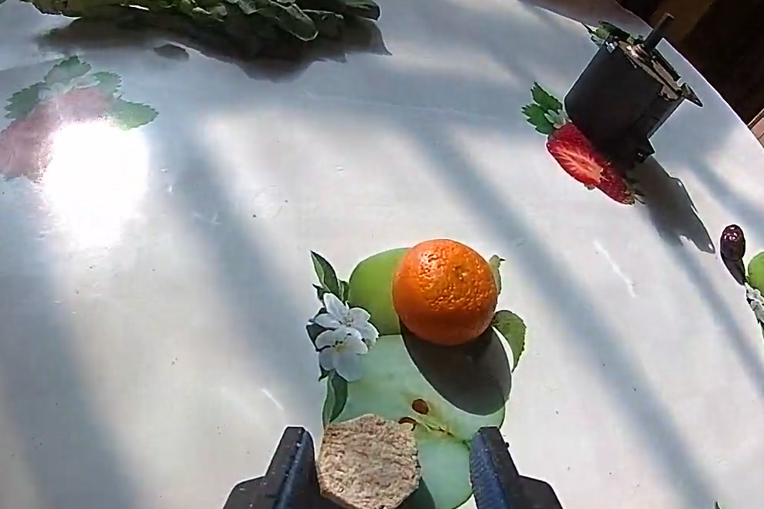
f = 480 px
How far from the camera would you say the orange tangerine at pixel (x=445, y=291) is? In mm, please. roughly 138mm
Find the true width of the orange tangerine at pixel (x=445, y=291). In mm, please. roughly 33mm
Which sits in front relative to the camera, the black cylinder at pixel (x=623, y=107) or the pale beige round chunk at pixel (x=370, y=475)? the pale beige round chunk
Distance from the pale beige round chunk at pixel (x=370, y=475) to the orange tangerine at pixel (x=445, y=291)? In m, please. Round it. roughly 0.06m
